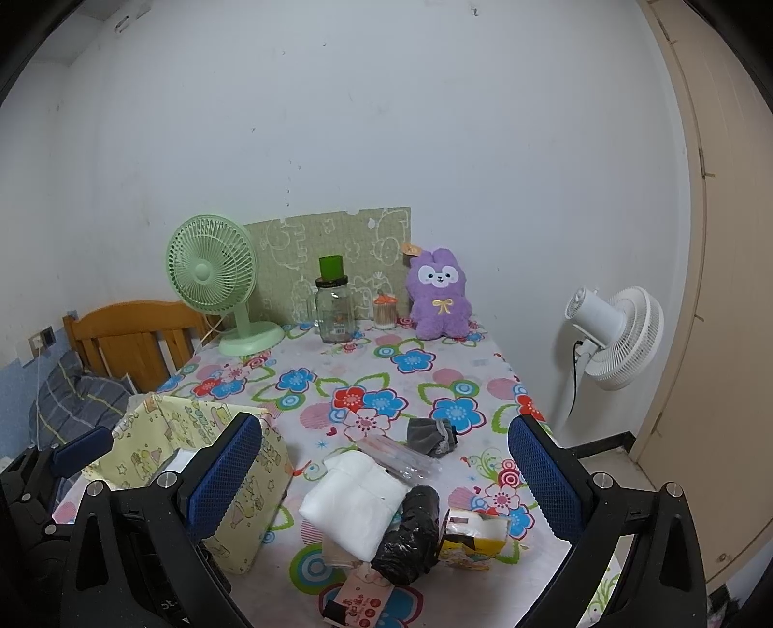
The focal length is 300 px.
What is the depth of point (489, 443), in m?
0.346
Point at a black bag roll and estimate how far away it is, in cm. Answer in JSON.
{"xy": [411, 532], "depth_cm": 20.4}
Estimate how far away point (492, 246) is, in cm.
71.5
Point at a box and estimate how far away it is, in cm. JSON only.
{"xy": [251, 503], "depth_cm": 21.9}
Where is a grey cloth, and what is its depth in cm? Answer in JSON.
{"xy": [433, 435], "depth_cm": 32.8}
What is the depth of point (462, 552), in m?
0.181
